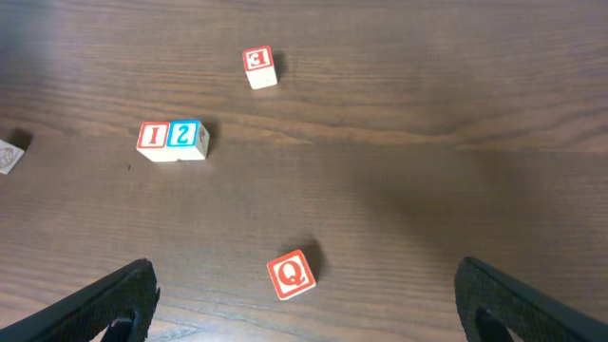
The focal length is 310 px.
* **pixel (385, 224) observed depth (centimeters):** 27.9
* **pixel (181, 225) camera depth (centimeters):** 29.6
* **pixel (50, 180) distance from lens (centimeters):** 32.8
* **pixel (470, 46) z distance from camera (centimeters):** 34.5
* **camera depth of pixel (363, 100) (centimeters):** 33.0
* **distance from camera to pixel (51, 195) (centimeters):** 32.1
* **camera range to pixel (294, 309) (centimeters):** 25.9
